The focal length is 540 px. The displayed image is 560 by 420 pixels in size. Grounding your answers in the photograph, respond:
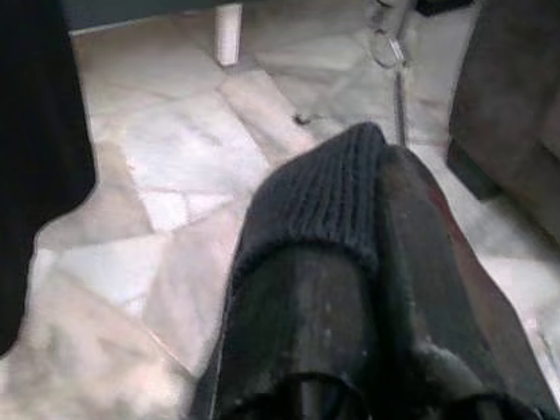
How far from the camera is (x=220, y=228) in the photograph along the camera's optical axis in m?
0.976

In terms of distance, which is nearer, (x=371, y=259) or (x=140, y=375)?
(x=371, y=259)

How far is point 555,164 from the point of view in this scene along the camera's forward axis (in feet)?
2.836

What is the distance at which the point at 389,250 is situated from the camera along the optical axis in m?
0.062

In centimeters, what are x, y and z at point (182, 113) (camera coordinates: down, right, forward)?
(-20.5, -20.7, 116.0)

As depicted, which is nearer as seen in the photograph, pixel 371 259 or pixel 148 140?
pixel 371 259

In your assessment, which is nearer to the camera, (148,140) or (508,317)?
(508,317)

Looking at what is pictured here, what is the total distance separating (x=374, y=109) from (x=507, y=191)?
366 millimetres

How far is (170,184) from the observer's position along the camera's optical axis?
1.031 metres

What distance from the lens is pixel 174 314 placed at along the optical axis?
2.829 ft

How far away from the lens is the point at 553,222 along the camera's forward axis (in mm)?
906

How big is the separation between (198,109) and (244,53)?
0.763 ft

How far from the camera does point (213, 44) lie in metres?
1.318

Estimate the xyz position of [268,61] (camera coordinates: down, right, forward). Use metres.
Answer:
(-0.354, -0.027, 1.303)

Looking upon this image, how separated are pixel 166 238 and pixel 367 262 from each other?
36.08 inches

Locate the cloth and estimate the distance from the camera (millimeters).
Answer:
(343, 210), 65 millimeters

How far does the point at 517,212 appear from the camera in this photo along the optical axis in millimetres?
1067

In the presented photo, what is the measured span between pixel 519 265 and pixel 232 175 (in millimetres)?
557
